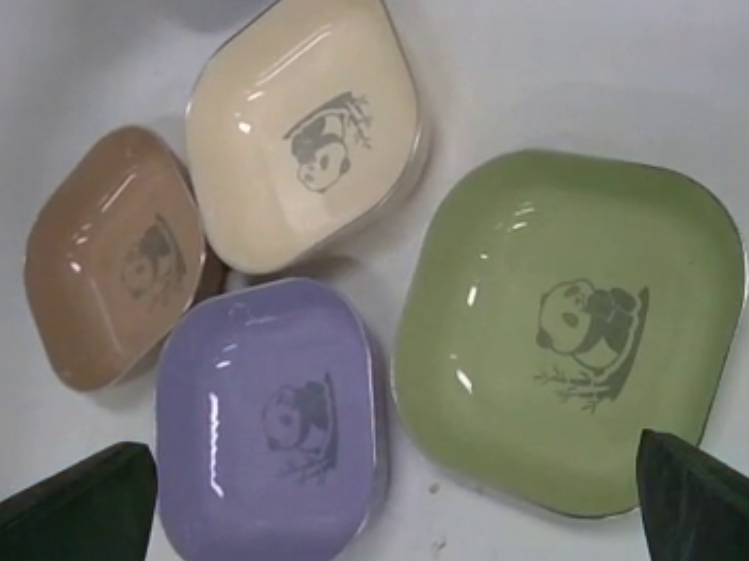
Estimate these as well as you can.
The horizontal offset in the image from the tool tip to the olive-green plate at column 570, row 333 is 71 millimetres to the right.
